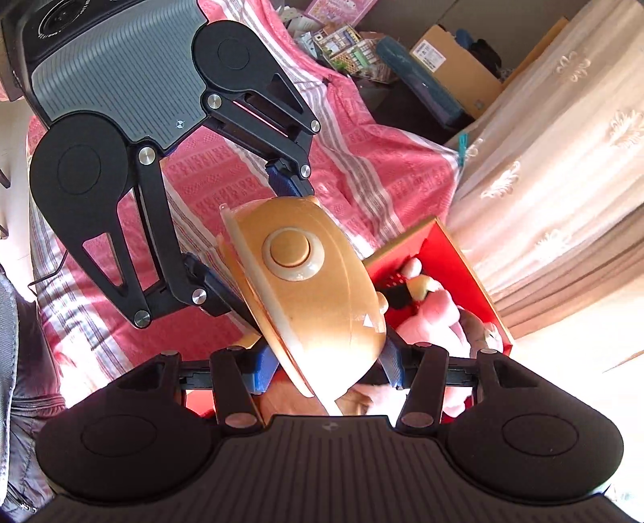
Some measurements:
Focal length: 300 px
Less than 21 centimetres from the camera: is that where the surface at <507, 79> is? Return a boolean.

False

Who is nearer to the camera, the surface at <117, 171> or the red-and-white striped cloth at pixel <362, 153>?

The surface at <117, 171>

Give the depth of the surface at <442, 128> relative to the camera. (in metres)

0.704 metres

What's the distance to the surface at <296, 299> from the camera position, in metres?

0.091 metres

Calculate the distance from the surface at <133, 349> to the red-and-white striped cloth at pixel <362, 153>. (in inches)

25.3 inches

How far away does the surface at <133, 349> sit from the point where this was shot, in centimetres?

34.2 centimetres

